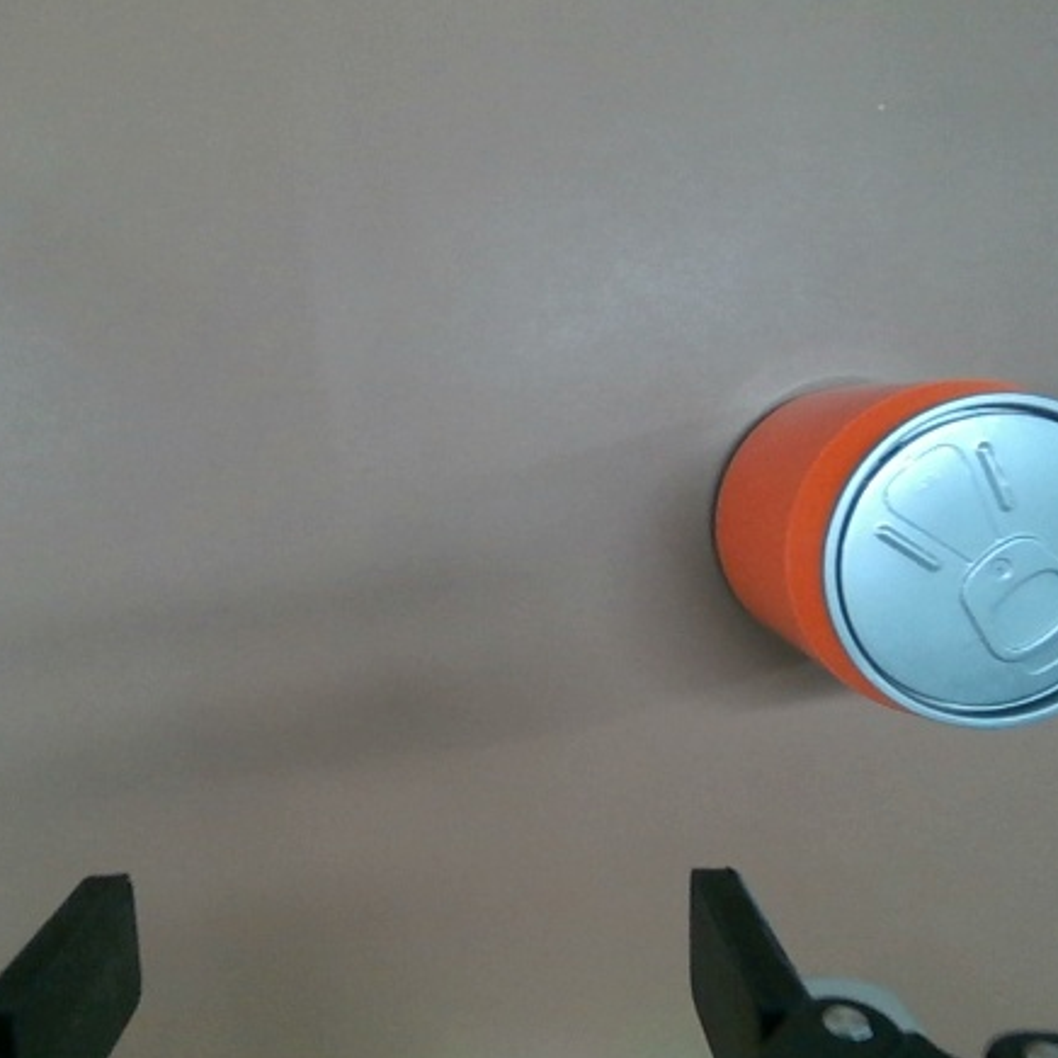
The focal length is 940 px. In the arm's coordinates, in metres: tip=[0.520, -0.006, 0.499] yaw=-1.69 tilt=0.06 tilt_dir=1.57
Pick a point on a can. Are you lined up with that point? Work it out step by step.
Can: at (952, 539)
Going straight down, the gripper lands at: (494, 539)
Offset right in the image ~ 0.229 m
Offset up in the image ~ 0.022 m
Image right, in the arm's axes = (cos(yaw), sin(yaw)) = (cos(-1.69), sin(-1.69)) = (-0.119, -0.993)
Image up, in the arm's axes = (-sin(yaw), cos(yaw)) = (0.993, -0.119)
Move = offset right * image right + offset up * image up = 0.229 * (-0.119, -0.993) + 0.022 * (0.993, -0.119) = (-0.005, -0.230) m
New position = tip + move = (0.520, -0.006) + (-0.005, -0.230) = (0.515, -0.236) m
Length of the move = sqrt((-0.005)**2 + (-0.230)**2) = 0.230 m
Lined up (within 0.02 m)? 0.230 >= 0.02, so no
